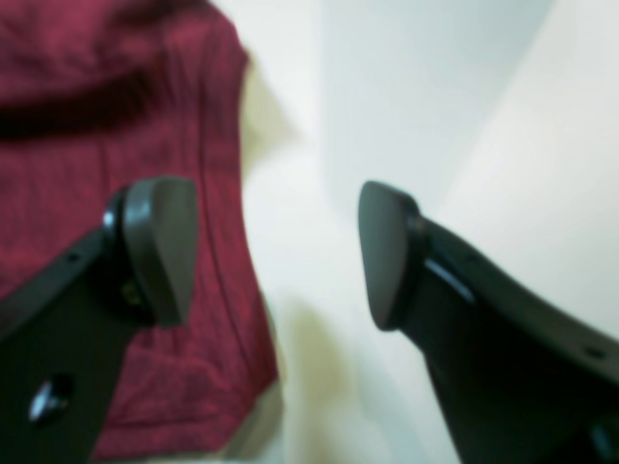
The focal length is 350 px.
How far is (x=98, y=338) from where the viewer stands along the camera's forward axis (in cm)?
7.2

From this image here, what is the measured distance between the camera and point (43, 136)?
151 mm

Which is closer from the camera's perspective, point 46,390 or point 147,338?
point 46,390

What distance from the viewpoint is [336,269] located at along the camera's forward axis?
0.588ft

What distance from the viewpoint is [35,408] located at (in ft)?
0.185

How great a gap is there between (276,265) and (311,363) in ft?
0.165

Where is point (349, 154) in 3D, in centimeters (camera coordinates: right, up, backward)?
(2.1, 4.1, -18.9)

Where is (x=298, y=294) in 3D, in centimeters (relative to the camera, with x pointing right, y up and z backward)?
(-0.6, -3.0, -17.3)

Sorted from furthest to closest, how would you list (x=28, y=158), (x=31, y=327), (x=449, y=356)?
(x=28, y=158)
(x=449, y=356)
(x=31, y=327)

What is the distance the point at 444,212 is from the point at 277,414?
13.5cm

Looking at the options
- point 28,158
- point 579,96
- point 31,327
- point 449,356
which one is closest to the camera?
point 31,327

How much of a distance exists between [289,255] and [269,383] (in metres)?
0.061

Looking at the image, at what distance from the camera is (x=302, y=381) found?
0.556 ft

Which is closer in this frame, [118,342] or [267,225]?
[118,342]

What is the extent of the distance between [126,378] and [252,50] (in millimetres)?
169

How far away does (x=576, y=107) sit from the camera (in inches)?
9.28

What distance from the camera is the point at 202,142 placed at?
0.550 feet

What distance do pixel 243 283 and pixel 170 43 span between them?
0.121m

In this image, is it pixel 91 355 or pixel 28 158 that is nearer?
pixel 91 355

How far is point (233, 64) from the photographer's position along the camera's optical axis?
0.175 metres

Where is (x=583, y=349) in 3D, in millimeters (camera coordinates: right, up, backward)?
(40, -17, -55)

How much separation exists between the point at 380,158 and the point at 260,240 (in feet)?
0.256

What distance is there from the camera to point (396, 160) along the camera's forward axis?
196 mm
